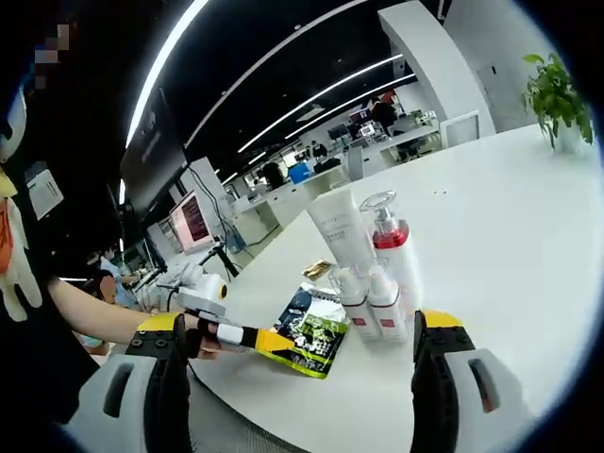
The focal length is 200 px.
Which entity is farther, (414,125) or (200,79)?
(414,125)

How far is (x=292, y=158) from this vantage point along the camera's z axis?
5.385 m

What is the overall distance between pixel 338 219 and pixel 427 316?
153 mm

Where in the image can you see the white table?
(528, 244)

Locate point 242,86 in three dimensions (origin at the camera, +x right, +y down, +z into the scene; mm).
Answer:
(-988, -2440, 2721)

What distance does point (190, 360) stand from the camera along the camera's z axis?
34.6 centimetres

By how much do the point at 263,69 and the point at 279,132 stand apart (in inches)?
108.07

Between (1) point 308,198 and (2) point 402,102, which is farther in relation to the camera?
(2) point 402,102

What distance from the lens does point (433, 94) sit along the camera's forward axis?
1.752m

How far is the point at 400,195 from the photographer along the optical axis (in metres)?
0.605

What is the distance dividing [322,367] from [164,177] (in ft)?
2.567

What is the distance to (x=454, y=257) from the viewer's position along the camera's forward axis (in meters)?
0.254

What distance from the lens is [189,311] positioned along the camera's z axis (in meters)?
0.244

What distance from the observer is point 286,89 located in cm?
345.7

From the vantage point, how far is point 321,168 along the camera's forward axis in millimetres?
2836

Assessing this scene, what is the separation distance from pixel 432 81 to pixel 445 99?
285 millimetres

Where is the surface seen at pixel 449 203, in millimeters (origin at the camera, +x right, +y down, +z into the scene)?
(373, -60, 390)

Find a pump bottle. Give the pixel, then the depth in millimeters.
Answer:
(389, 247), 190 millimeters

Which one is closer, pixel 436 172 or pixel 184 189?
pixel 436 172

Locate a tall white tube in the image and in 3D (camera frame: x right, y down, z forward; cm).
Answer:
(342,228), at (4.8, 0.2, 22.2)
